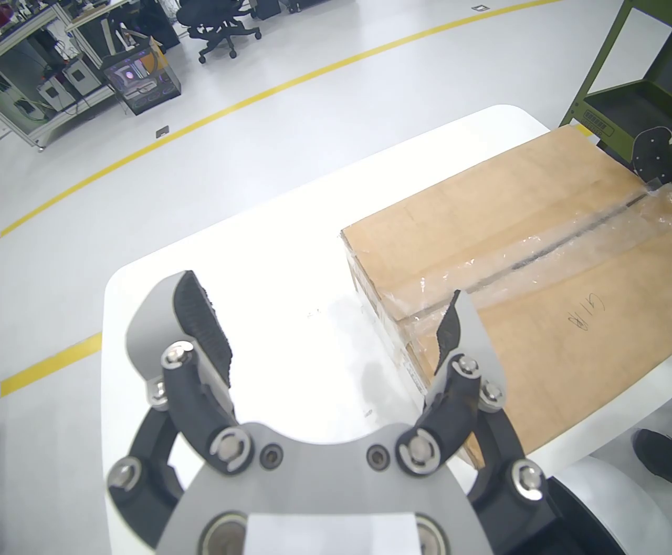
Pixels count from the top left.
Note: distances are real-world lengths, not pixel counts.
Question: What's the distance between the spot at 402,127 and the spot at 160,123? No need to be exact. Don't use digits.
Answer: one hundred ninety-two centimetres

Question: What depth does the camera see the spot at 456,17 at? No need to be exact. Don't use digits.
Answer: one hundred eighty-eight centimetres

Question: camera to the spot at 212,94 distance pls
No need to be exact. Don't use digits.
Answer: two hundred centimetres

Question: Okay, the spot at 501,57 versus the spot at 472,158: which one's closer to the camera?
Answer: the spot at 472,158

